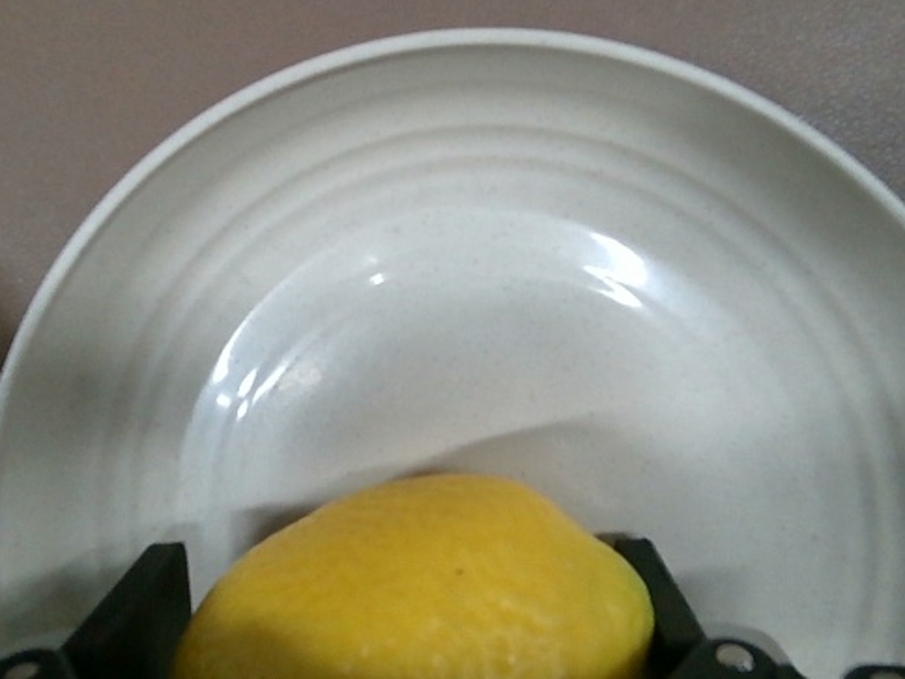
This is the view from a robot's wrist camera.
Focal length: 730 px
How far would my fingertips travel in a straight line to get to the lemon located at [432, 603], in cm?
5.8 cm.
